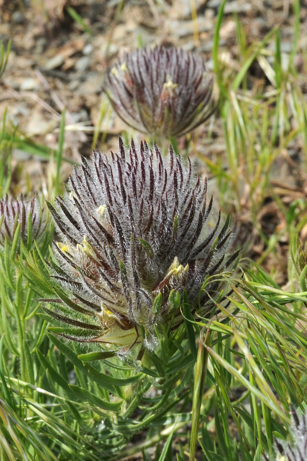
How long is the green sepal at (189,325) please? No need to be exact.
2 cm.
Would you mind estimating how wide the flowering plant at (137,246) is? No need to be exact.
7 cm.
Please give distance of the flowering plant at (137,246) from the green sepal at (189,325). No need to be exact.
3 cm.
